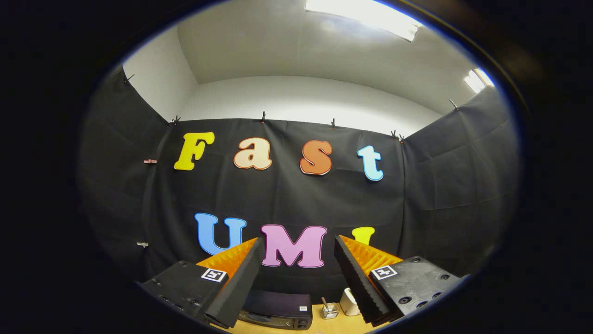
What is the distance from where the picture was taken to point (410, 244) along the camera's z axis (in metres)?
0.664

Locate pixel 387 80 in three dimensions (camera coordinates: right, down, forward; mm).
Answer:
(1201, -1420, 1433)

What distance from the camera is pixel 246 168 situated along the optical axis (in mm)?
807

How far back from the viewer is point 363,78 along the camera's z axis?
1.512 m

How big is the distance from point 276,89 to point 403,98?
1.897 metres

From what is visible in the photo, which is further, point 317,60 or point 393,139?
point 317,60

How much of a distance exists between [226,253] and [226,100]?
1.749m

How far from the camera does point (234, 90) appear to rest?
1.421 metres

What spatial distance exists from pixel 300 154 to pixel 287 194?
0.277m

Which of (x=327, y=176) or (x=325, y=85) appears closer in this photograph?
(x=327, y=176)

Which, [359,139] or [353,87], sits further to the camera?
[353,87]

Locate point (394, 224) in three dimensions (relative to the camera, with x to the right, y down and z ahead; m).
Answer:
(0.593, 0.403, 0.750)

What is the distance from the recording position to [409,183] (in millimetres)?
842

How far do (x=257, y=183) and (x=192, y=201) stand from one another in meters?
0.448

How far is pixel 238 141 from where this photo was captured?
2.833 ft

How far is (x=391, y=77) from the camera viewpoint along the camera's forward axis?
1361 millimetres

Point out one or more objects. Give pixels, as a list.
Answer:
- light wooden tabletop [319, 325]
- black cloth wall [440, 195]
- oven [278, 310]

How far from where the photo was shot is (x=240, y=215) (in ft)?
2.330
